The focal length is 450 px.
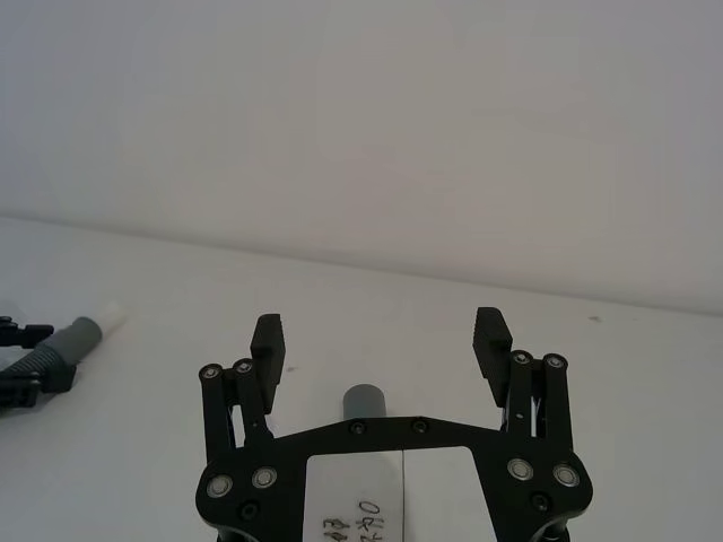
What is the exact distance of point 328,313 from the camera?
0.376 metres

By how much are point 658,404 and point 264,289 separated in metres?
0.319

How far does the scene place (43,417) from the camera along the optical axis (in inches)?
10.98

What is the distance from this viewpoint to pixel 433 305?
39.0 cm

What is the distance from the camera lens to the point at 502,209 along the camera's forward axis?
1.300 ft

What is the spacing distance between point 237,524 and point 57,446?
0.768 ft

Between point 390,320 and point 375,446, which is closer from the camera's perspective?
point 375,446

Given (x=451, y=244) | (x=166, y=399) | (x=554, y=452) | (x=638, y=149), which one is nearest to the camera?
(x=554, y=452)

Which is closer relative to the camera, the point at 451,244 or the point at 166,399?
the point at 166,399

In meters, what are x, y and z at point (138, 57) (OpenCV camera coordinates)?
(-0.199, -0.189, 0.388)

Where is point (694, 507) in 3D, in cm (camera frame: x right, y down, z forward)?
(18.5, 13.3, 24.7)

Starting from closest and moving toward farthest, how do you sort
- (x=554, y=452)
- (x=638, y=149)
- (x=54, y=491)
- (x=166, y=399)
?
(x=554, y=452) < (x=54, y=491) < (x=166, y=399) < (x=638, y=149)

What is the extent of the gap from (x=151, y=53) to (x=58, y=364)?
0.269 metres

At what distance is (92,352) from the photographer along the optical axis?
326 millimetres

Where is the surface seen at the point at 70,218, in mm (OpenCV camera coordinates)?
(-334, -60, 501)

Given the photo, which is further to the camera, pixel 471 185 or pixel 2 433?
pixel 471 185

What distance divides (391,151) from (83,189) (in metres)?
0.339

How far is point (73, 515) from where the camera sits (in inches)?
9.06

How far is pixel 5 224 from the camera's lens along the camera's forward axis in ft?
1.604

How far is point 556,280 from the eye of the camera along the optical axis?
422 millimetres

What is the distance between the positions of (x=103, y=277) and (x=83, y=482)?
0.713ft

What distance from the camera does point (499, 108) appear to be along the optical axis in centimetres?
35.2

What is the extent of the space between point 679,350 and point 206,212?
45.2cm
